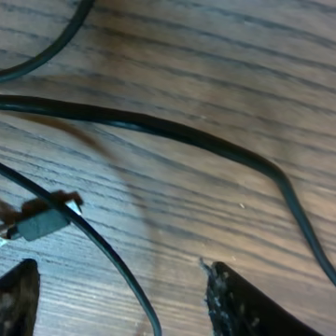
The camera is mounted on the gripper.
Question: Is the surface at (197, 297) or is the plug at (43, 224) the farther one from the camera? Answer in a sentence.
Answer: Between the plug at (43, 224) and the surface at (197, 297), the one that lies farther from the camera is the surface at (197, 297).

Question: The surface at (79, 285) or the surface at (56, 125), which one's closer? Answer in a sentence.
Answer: Checking the surface at (56, 125) against the surface at (79, 285), the one with less depth is the surface at (56, 125).

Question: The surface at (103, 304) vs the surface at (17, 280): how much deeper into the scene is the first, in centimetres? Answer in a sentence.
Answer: Along the depth axis, the surface at (103, 304) lies beyond the surface at (17, 280) by 8.8 centimeters.

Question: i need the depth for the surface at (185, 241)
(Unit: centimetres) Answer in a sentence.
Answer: From the look of it, the surface at (185, 241) is 14.6 centimeters from the camera.

